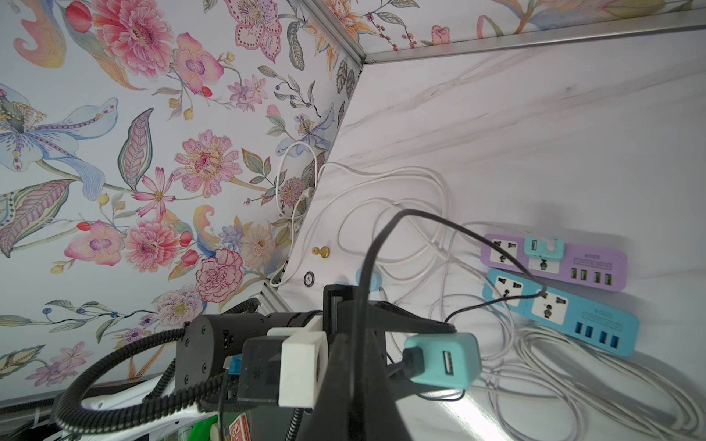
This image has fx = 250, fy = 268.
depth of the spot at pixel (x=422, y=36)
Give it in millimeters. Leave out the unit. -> 600
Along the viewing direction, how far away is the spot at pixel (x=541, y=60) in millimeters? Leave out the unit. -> 436
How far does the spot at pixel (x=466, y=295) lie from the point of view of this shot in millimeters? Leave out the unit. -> 425
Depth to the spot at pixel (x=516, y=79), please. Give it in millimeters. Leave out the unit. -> 455
